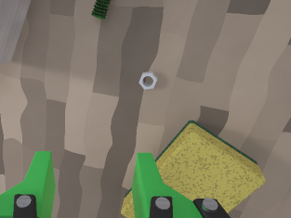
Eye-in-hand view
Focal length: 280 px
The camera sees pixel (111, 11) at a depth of 22 cm.
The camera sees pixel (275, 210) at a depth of 27 cm.
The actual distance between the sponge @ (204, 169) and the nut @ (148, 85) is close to 8 cm.
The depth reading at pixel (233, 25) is 22 cm.
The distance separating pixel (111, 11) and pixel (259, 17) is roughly 11 cm.
